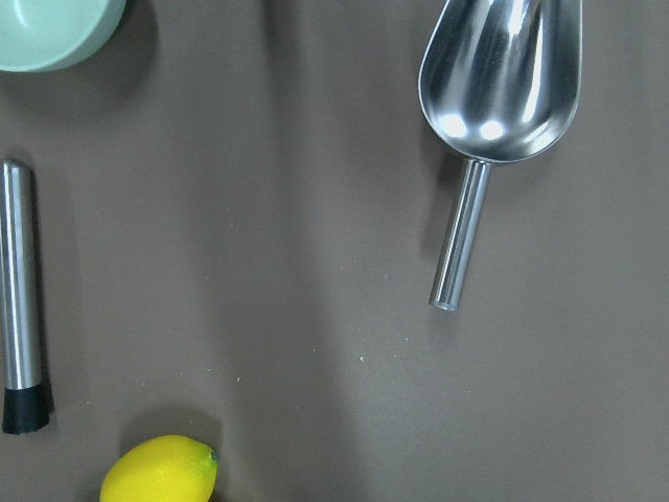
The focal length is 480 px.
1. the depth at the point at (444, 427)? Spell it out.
three hundred seventy-four millimetres
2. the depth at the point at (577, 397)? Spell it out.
three hundred sixty-four millimetres
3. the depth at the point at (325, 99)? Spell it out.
three hundred fifty-two millimetres
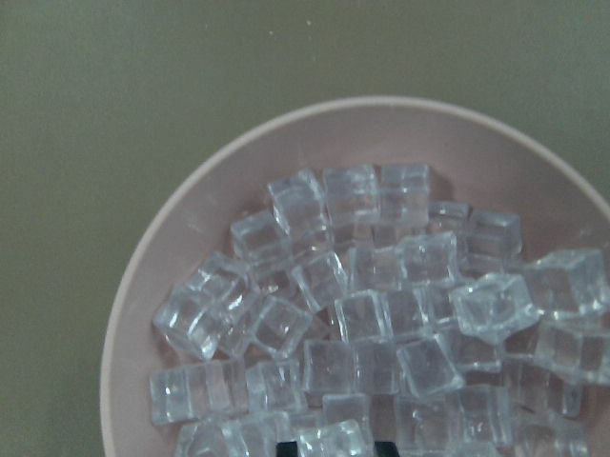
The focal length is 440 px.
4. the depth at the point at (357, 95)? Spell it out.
two hundred seventy-six millimetres
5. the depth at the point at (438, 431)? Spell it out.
one hundred eighty-eight millimetres
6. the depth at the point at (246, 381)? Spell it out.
one hundred ninety-three millimetres
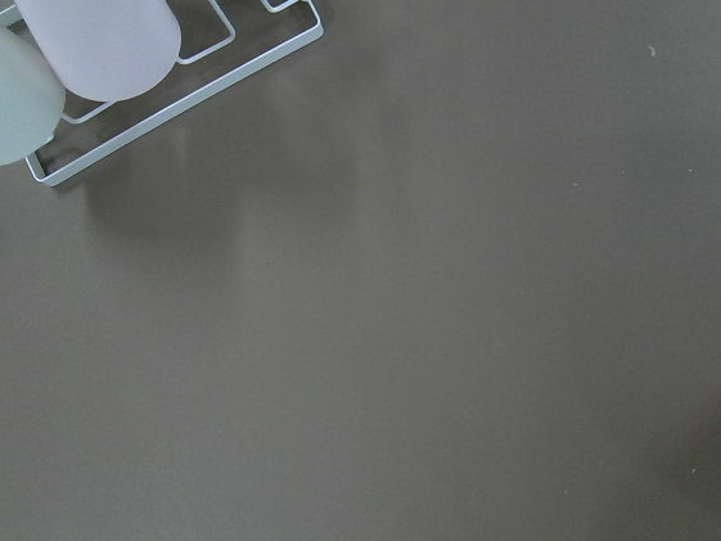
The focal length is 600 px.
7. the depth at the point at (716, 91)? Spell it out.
three hundred eighty-eight millimetres
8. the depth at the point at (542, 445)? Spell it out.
three hundred seventy-seven millimetres
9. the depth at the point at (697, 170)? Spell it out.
three hundred eighty-five millimetres
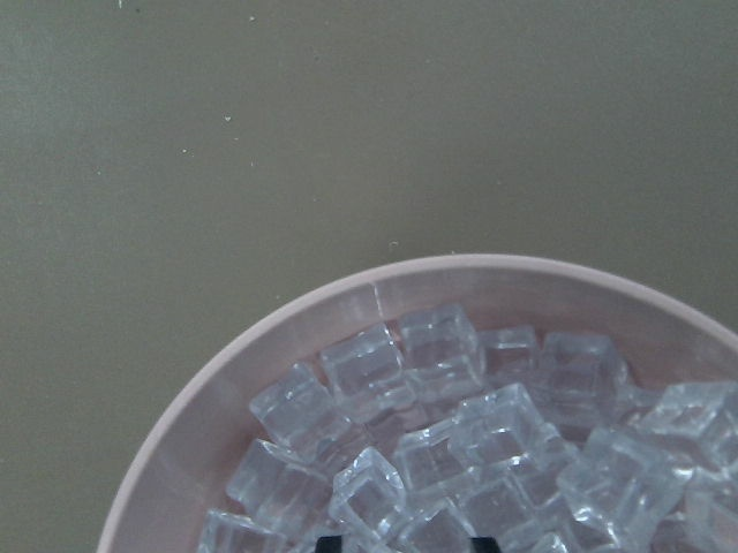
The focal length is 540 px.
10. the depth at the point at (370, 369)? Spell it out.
one hundred seventy-three millimetres
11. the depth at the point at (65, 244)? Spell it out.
two hundred fifty-one millimetres
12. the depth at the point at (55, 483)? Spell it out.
two hundred forty millimetres
